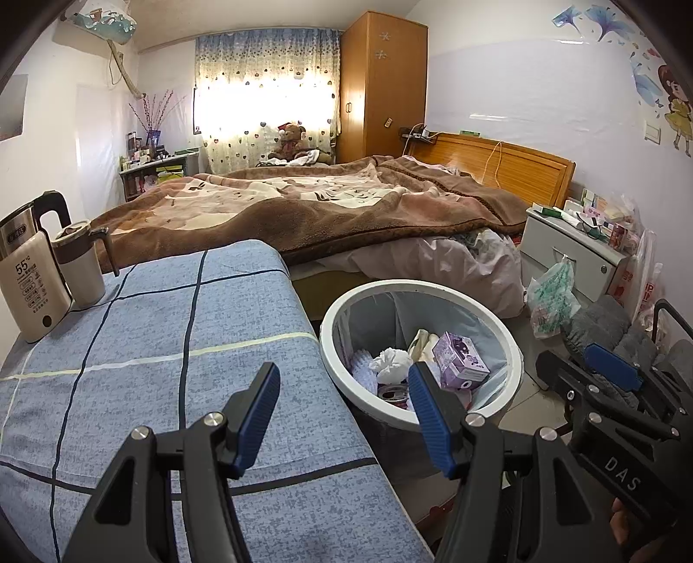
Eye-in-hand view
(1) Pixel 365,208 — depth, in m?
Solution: 0.776
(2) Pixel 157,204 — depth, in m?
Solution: 0.981
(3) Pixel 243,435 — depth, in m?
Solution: 0.068
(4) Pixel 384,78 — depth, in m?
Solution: 1.566
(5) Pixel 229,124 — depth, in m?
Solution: 2.056
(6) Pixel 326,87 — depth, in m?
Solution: 2.044
